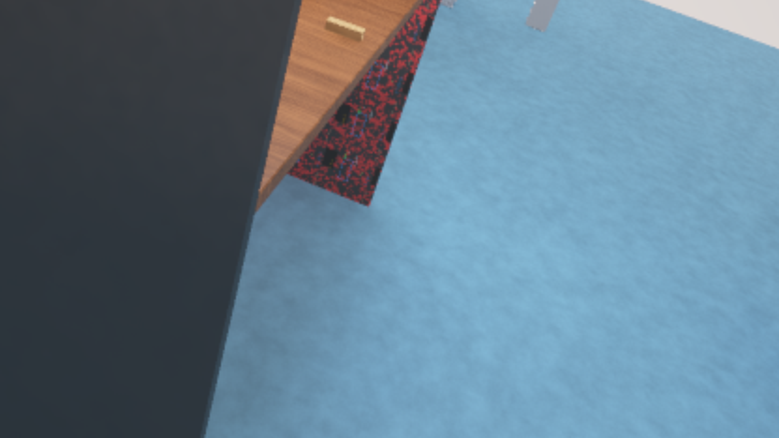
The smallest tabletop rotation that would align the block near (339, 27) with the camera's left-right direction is 13 deg.
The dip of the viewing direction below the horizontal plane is 36 deg.
